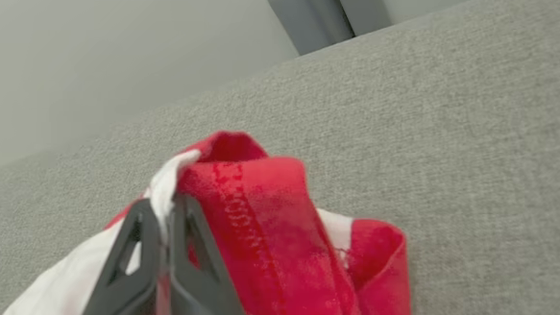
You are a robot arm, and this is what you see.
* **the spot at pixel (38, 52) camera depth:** 25.6 in
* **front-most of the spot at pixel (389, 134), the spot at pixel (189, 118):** the spot at pixel (389, 134)
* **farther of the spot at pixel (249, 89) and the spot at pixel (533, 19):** the spot at pixel (249, 89)
